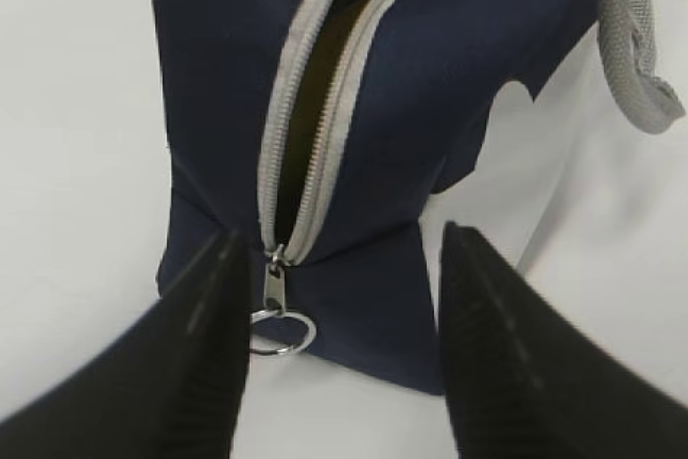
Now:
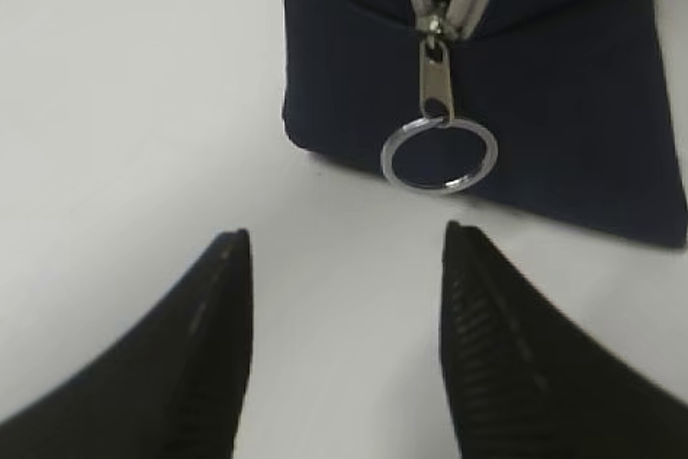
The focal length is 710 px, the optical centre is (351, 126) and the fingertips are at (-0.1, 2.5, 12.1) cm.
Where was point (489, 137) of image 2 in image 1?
[310, 323]
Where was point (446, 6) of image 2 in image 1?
[284, 247]
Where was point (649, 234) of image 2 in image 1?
[420, 384]
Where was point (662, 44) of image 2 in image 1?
[427, 262]
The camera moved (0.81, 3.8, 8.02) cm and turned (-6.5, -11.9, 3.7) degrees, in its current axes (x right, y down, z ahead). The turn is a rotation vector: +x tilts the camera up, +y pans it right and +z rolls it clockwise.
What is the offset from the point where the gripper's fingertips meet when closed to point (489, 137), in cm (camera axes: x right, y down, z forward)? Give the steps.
In image 1: (310, 323)
Lens distortion: small
Corrected for the turn = (310, 323) rotated by (6.5, 11.9, -3.7) degrees = (468, 237)
Parallax in y = 237 − 137 = 100 px
Pixels from centre = 237 − 126 = 111 px
Depth = (focal length × move down − pixels from centre × move ahead) / parallax = (710 × 3.8 − 111 × 8.02) / 100 = (2698 − 890.22) / 100 = 1807.78 / 100 = 18.1 cm
Right of the camera = (x − centre x) × depth / focal length = (489 − 351) × 18.1 / 710 = 3.5 cm
Down from the camera = (y − centre y) × depth / focal length = (137 − 126) × 18.1 / 710 = 0.3 cm
From the fingertips = (right, down, depth) − fingertips = (3.5, 0.3, 18.1) − (-0.1, 2.5, 12.1) = (3.6, -2.2, 6.0) cm
Between the fingers? no
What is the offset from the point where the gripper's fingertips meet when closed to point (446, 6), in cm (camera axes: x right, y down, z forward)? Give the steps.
In image 1: (284, 247)
Lens distortion: small
Corrected for the turn = (284, 247) rotated by (6.5, 11.9, -3.7) degrees = (437, 165)
Parallax in y = 165 − 6 = 159 px
Pixels from centre = 165 − 126 = 39 px
Depth = (focal length × move down − pixels from centre × move ahead) / parallax = (710 × 3.8 − 39 × 8.02) / 159 = (2698 − 312.78) / 159 = 2385.22 / 159 = 15.0 cm
Right of the camera = (x − centre x) × depth / focal length = (446 − 351) × 15.0 / 710 = 2.0 cm
Down from the camera = (y − centre y) × depth / focal length = (6 − 126) × 15.0 / 710 = -2.5 cm
From the fingertips = (right, down, depth) − fingertips = (2.0, -2.5, 15.0) − (-0.1, 2.5, 12.1) = (2.1, -5.0, 2.9) cm
Between the fingers? no
